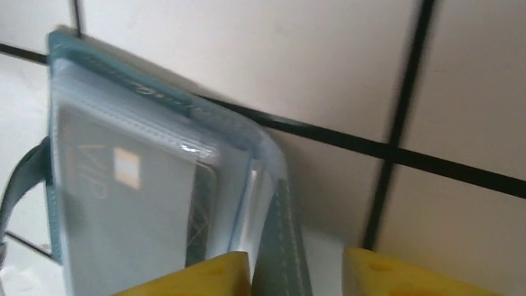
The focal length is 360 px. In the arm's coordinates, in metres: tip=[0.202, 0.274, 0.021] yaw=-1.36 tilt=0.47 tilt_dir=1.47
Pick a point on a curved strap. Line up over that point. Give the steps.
Curved strap: pixel (29, 173)
Spot straight below the gripper: (310, 247)
Gap right in the image ~ -0.111 m
Gap up in the image ~ 0.008 m
Image right, in the arm's axes = (cos(yaw), sin(yaw)) = (cos(-1.36), sin(-1.36)) = (0.209, -0.978)
Image up, in the arm's axes = (-sin(yaw), cos(yaw)) = (0.978, 0.209)
Move = gap right * image right + gap up * image up = -0.111 * (0.209, -0.978) + 0.008 * (0.978, 0.209) = (-0.015, 0.110) m
Goal = tip + move = (0.202, 0.274) + (-0.015, 0.110) = (0.187, 0.384) m
Length of the move = sqrt((-0.015)**2 + 0.110**2) = 0.111 m
Lined up before the move (within 0.02 m)? 0.111 >= 0.02, so no
